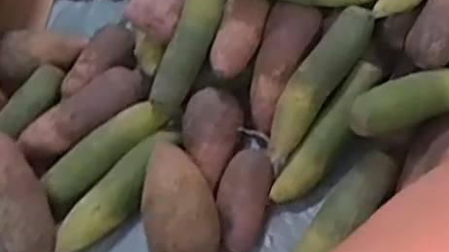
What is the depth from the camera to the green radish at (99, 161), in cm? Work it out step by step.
Edges: (48, 199), (153, 105)
Actual size across the line of sight ≈ 17.8 cm
Size in the image = √((153 - 48)² + (199 - 105)²) = 141 px
Focal length ≈ 660 px
Depth = focal length × actual size / size in the image = 660 × 17.8 / 141 = 83.3 cm
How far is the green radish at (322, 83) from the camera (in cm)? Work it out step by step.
Edges: (369, 10), (269, 153)
Actual size across the line of sight ≈ 21.6 cm
Size in the image = √((369 - 269)² + (153 - 10)²) = 174 px
Depth = focal length × actual size / size in the image = 660 × 21.6 / 174 = 81.9 cm
